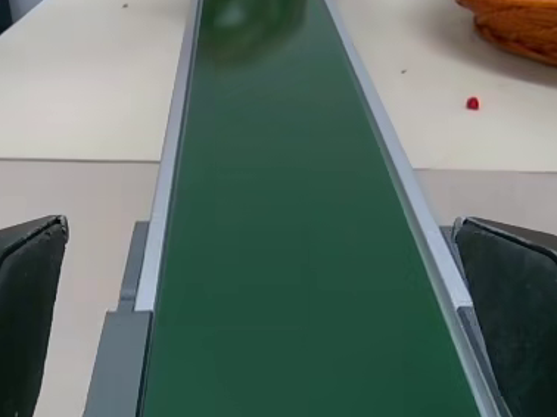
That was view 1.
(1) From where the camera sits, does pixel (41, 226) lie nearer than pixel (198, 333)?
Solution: Yep.
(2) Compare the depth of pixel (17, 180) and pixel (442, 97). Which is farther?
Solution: pixel (442, 97)
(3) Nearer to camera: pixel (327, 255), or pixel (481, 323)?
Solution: pixel (481, 323)
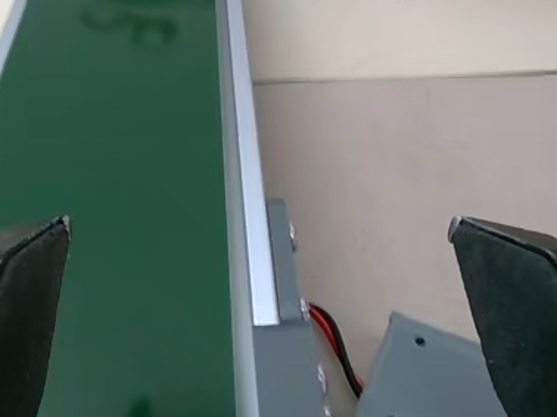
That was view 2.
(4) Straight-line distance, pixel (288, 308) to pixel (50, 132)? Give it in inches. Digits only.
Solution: 3.9
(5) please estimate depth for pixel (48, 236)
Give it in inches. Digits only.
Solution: 3.5
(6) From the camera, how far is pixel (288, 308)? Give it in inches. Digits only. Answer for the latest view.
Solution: 5.2
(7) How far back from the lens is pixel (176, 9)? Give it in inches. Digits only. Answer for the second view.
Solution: 8.7
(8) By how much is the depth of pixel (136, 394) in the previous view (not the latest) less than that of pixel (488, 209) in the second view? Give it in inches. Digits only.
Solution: 4.1
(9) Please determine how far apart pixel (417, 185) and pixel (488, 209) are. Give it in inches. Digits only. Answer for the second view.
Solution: 1.1
